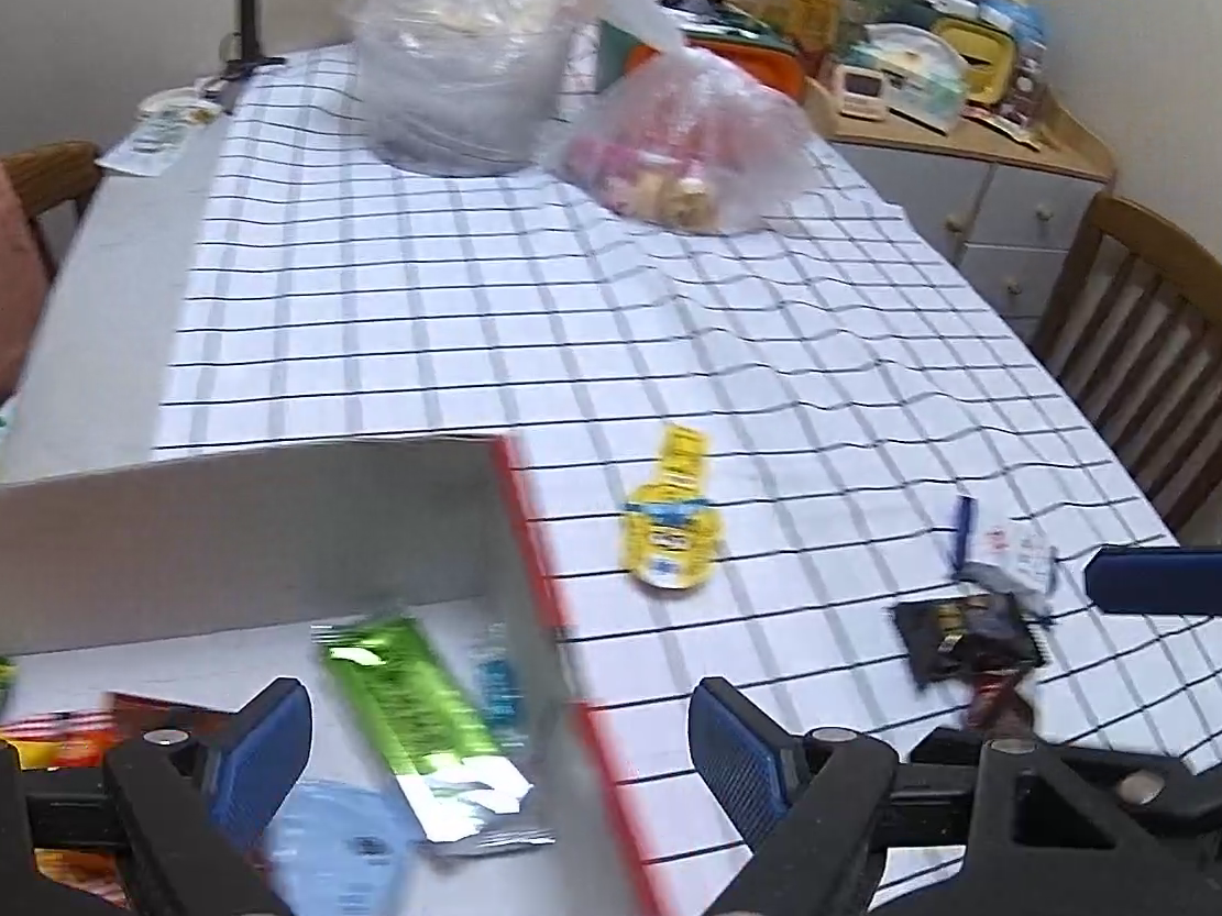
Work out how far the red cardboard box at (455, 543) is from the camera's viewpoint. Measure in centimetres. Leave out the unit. 36.0
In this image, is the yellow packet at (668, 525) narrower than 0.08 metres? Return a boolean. true
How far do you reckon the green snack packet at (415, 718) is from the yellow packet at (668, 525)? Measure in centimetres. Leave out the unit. 17.4
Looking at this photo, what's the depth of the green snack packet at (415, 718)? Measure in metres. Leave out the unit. 0.325
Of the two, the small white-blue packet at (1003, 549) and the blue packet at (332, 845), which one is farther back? small white-blue packet
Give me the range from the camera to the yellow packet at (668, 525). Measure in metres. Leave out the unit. 0.424
